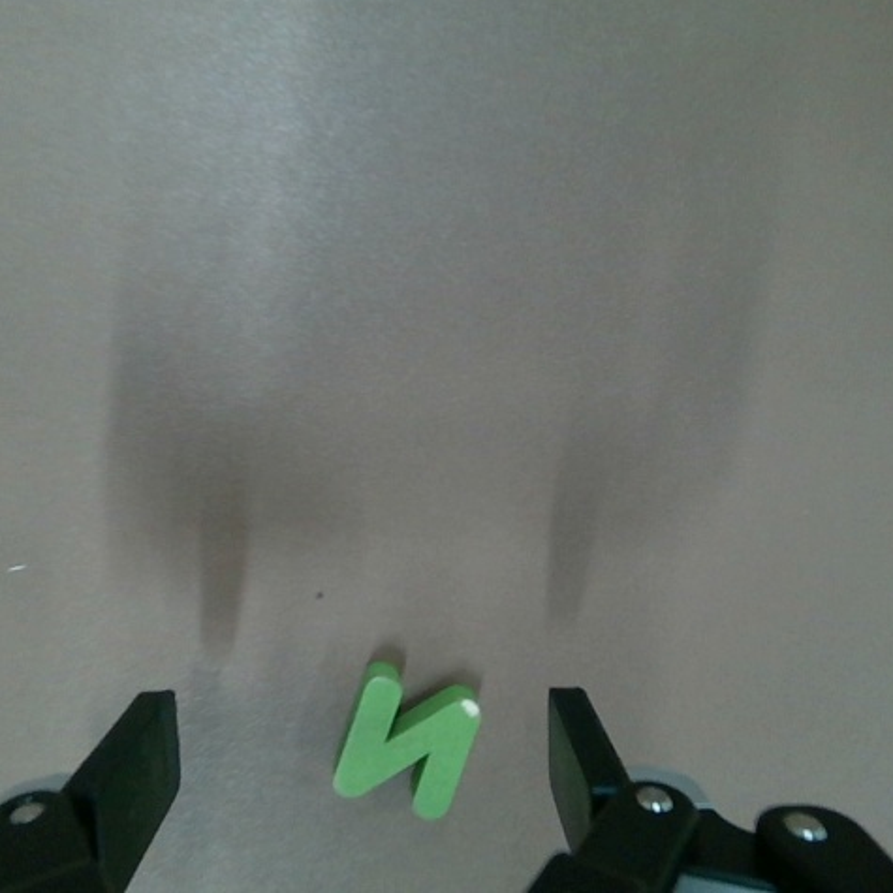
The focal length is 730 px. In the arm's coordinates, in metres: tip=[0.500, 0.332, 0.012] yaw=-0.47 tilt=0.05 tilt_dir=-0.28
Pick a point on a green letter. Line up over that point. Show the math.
Green letter: pixel (433, 734)
Spot straight below the gripper: (362, 690)
Gap right in the image ≈ 0.016 m
Gap up in the image ≈ -0.012 m
Image right, in the arm's axes = (cos(yaw), sin(yaw)) = (cos(-0.47), sin(-0.47)) = (0.892, -0.453)
Image up, in the arm's axes = (-sin(yaw), cos(yaw)) = (0.453, 0.892)
Move = gap right · image right + gap up · image up = 0.016 · (0.892, -0.453) + (-0.012) · (0.453, 0.892) = (0.009, -0.018) m
Target = tip + move = (0.500, 0.332) + (0.009, -0.018) = (0.509, 0.314) m
Length of the move = √(0.009² + (-0.018)²) = 0.02012 m
Lined up to begin with (within 0.02 m)? 0.02012 ≥ 0.02, so no
